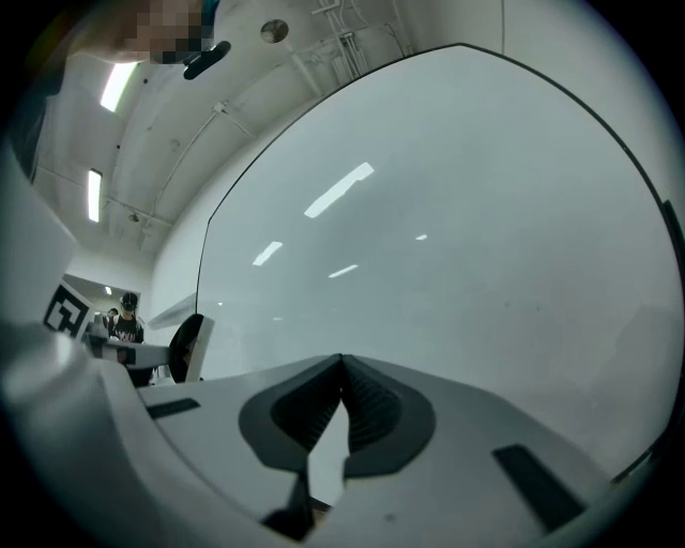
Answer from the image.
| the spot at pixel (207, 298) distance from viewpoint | 44.5 centimetres |
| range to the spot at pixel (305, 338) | 19.0 centimetres |
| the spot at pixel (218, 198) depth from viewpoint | 120.1 centimetres |
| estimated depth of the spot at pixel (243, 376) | 25.2 centimetres |
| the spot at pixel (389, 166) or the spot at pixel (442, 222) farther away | the spot at pixel (389, 166) |
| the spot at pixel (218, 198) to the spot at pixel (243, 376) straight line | 162.0 centimetres |
